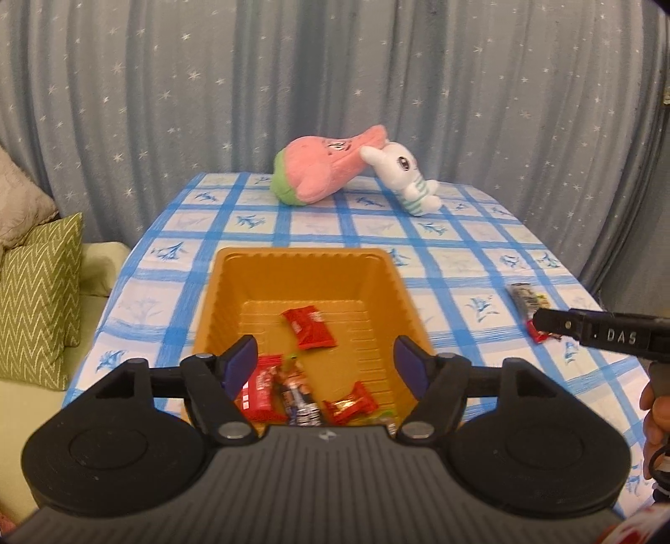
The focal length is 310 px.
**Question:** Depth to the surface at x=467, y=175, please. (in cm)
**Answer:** 89.6 centimeters

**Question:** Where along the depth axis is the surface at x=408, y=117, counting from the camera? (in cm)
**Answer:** 76.3 centimeters

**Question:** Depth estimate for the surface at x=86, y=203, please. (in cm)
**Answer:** 81.8 centimeters

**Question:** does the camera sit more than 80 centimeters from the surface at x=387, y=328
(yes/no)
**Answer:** no

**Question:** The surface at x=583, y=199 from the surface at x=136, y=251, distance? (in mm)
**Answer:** 1445 millimeters

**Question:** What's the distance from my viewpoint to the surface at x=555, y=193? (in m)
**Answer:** 0.970 meters

